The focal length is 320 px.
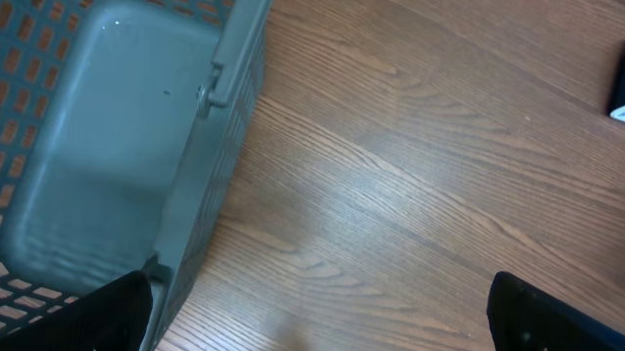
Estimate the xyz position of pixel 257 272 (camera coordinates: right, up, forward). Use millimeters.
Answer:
(-72, -129, 424)

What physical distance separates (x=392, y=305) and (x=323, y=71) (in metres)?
0.332

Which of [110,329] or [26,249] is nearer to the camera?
[110,329]

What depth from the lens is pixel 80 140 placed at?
40.7cm

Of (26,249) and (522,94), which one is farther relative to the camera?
(522,94)

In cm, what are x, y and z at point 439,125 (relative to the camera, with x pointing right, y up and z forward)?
(17.7, 6.9, 44.5)

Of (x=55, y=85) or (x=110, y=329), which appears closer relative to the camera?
(x=110, y=329)

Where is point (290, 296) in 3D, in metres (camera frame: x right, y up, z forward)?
(-0.029, -0.161, 0.425)

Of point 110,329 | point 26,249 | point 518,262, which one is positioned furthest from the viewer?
point 518,262

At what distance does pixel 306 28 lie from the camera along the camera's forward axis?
443 millimetres

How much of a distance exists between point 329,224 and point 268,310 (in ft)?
0.456

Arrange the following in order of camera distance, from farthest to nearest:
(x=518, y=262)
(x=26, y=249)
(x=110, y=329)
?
(x=518, y=262) → (x=26, y=249) → (x=110, y=329)

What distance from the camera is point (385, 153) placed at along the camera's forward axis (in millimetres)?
440

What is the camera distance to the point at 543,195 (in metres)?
0.448

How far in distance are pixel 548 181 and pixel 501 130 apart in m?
0.100

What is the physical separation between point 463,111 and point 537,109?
111mm

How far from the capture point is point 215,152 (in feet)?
0.542

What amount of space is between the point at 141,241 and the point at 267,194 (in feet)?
0.554

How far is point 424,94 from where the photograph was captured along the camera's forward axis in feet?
1.465

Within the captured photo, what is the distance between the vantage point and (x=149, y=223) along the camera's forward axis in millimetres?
407

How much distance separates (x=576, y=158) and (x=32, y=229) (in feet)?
2.414

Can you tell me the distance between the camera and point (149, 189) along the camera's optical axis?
1.340 feet

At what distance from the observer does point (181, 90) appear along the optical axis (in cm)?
41.5
